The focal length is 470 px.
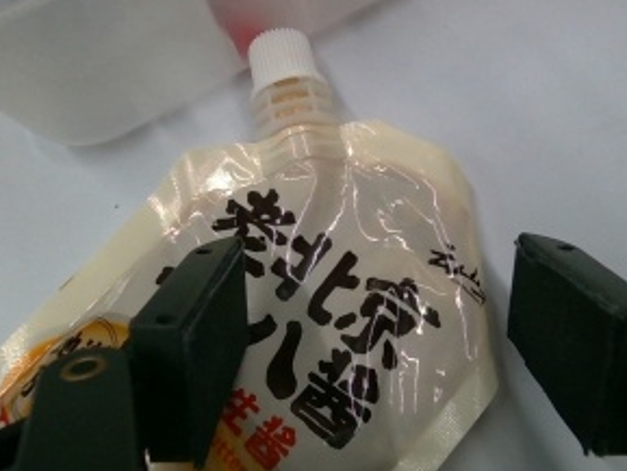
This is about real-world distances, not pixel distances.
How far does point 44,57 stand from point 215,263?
0.208 ft

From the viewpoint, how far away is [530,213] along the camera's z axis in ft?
0.369

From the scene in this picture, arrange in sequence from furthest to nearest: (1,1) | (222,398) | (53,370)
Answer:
(1,1) → (222,398) → (53,370)

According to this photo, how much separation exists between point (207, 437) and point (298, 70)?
8.6cm

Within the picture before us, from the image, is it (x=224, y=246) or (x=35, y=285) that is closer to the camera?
(x=224, y=246)

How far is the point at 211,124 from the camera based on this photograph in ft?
0.458

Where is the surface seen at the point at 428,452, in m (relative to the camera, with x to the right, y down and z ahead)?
(0.022, 0.041, 0.087)

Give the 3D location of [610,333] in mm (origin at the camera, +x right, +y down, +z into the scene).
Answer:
(39, 13, 60)

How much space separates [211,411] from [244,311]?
30mm

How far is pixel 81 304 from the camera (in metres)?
0.114

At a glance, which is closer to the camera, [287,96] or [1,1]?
[287,96]

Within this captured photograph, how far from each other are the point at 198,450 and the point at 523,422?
6.6 centimetres

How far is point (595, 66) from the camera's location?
0.126 metres

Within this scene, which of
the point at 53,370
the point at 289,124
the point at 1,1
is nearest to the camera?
the point at 53,370

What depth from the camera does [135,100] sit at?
0.421 feet

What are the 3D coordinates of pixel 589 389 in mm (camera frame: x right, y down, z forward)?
(40, 22, 65)

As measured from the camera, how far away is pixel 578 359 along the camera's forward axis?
6.7 cm

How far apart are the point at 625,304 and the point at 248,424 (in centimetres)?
6.7

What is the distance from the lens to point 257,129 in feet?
0.398

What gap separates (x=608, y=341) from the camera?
0.199ft

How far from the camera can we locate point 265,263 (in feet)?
0.358

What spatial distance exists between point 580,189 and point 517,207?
0.016m

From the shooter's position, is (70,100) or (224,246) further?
(70,100)
